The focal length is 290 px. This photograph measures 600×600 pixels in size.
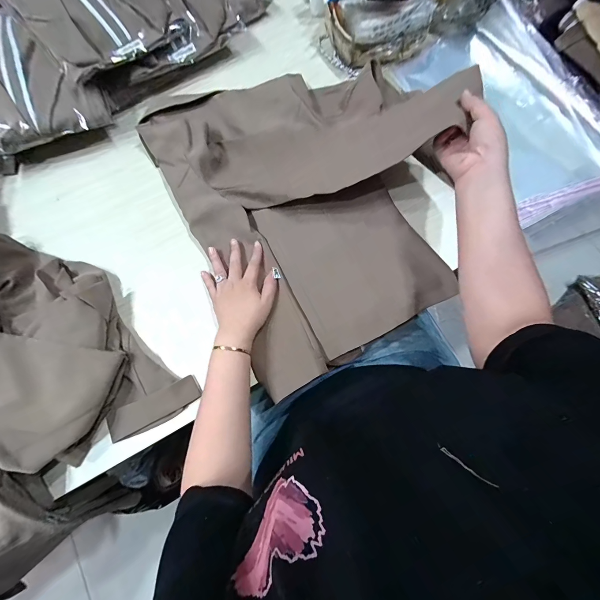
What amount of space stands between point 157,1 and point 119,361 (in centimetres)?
68.4

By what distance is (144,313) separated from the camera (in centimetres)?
51.8

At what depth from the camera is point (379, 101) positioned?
54.8cm

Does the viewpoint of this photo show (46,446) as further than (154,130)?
No

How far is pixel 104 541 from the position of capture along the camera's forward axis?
1.089 metres

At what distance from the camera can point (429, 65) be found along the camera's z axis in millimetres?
637

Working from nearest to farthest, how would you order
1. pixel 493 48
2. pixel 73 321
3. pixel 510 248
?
1. pixel 510 248
2. pixel 73 321
3. pixel 493 48

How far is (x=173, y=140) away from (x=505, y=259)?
1.913 feet

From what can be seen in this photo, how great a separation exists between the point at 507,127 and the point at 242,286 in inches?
28.68

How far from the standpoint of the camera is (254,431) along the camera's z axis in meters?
0.488

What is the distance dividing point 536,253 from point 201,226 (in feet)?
1.984

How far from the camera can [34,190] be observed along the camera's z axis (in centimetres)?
57.4

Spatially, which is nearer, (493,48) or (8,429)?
(8,429)

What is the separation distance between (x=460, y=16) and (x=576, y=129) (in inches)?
13.38

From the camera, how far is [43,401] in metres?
0.407

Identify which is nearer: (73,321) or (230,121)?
(73,321)

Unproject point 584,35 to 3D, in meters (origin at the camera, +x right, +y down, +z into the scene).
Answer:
(0.500, -0.465, 0.515)

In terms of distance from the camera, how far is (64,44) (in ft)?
1.732

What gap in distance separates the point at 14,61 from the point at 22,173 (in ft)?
0.625

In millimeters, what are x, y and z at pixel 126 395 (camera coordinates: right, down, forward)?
(-274, 151, 462)

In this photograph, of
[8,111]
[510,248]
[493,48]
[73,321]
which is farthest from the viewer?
[493,48]

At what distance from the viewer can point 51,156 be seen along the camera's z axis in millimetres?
591

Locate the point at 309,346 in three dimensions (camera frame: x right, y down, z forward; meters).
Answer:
(0.015, 0.072, 0.456)
